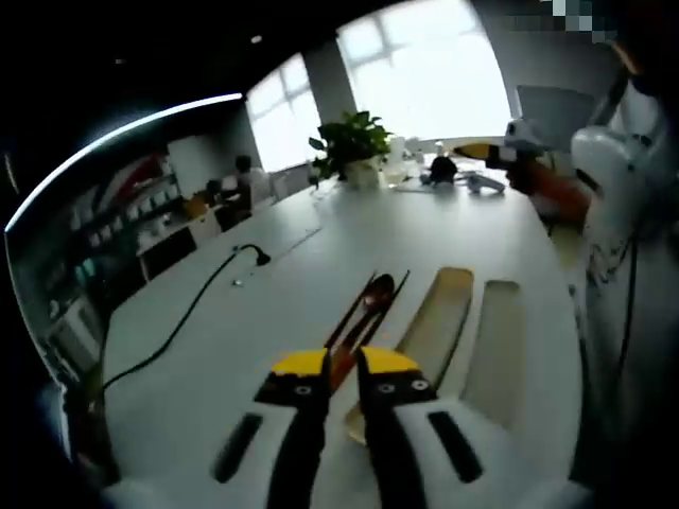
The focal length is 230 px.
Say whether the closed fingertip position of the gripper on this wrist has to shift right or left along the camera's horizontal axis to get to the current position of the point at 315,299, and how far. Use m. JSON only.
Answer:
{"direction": "left", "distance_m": 0.044}

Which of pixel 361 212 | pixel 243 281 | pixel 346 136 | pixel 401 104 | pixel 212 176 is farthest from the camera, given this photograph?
pixel 212 176

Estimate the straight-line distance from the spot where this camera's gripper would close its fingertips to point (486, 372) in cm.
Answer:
15.3

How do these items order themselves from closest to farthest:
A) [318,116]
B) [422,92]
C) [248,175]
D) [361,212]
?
[361,212] → [422,92] → [248,175] → [318,116]

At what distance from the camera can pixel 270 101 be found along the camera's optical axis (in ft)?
9.719

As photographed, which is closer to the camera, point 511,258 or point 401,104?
point 511,258

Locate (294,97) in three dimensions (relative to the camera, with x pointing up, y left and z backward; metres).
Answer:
(2.346, 0.778, -2.694)

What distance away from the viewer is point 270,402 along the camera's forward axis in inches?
2.48

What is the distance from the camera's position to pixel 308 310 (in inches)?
12.42

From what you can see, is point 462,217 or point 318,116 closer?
point 462,217

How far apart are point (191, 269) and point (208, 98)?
3643 mm

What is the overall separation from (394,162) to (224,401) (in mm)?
1527

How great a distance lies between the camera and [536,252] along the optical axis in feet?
0.904

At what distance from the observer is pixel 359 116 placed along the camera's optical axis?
843mm

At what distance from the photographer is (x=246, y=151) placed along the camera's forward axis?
3920mm

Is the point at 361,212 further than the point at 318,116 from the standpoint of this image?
No

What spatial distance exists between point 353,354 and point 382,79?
273.3 cm

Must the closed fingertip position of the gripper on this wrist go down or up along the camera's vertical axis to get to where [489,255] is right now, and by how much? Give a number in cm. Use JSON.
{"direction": "up", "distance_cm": 4.6}

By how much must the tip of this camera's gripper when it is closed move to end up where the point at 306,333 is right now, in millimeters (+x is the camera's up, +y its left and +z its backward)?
(-55, 49, -149)

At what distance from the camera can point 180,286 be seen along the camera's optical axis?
0.515m

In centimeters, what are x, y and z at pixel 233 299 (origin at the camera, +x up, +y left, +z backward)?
(-9.3, 22.0, -39.1)

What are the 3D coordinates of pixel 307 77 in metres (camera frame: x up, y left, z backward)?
(2.459, 0.547, -2.386)

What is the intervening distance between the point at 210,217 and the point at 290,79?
2.365 m

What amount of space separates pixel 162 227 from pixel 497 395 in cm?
311.3

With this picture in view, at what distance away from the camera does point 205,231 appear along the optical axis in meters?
2.308

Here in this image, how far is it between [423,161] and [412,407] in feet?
5.135

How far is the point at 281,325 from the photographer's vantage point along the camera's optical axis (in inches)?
11.71
